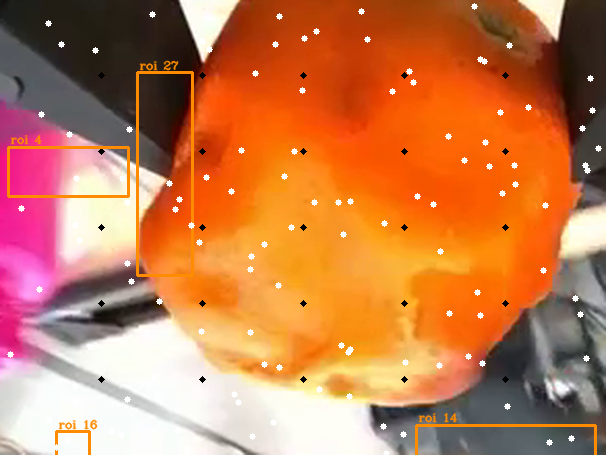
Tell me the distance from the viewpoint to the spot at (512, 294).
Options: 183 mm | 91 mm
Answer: 91 mm
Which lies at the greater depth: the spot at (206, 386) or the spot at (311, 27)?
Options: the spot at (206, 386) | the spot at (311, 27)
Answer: the spot at (206, 386)
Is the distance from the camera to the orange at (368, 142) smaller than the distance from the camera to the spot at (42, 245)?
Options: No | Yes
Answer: Yes
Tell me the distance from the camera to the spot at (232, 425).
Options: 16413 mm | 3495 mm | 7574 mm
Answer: 3495 mm
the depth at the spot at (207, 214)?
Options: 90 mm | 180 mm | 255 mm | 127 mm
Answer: 90 mm
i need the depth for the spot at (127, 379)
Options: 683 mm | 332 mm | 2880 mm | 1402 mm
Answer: 2880 mm
